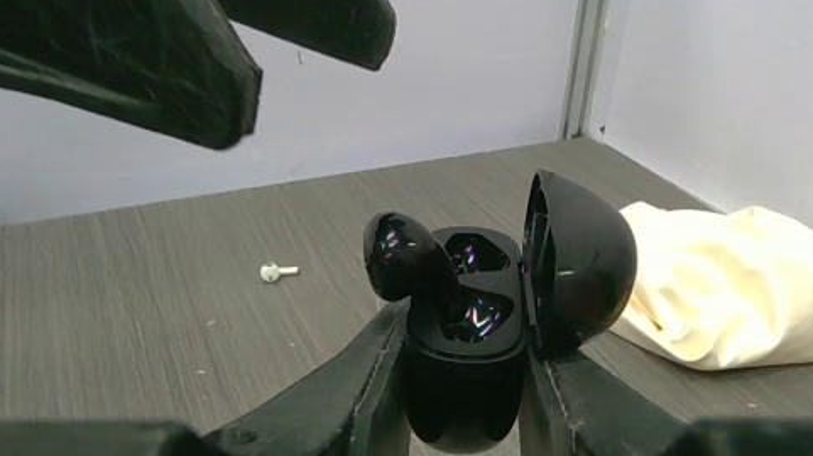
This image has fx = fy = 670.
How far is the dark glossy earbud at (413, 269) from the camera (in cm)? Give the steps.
Physical size ≈ 1.2 cm
Endpoints: (407, 297), (424, 228)
Size in pixels = sqrt((424 - 407)^2 + (297 - 228)^2) = 71 px
Depth = focal length * physical size / size in pixels = 670 * 1.2 / 71 = 11.3 cm
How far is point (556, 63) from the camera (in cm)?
89.0
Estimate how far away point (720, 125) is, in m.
0.748
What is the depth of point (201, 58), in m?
0.091
